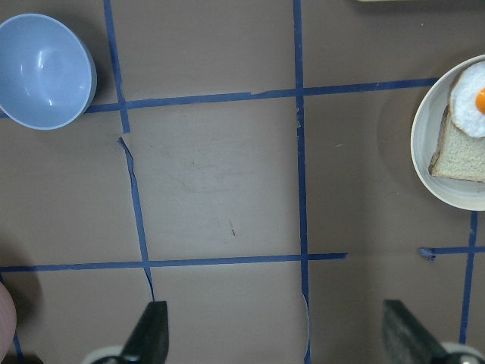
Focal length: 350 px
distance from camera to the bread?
Estimated at 454 millimetres.
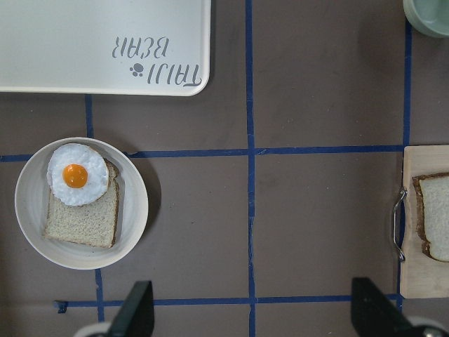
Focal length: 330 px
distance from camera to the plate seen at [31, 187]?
Estimated at 488 millimetres.
